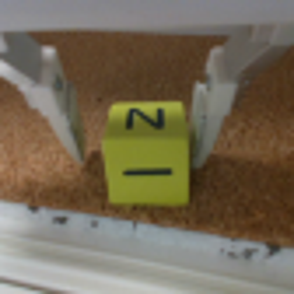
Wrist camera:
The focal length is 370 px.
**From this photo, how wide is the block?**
Roughly 1.3 inches.

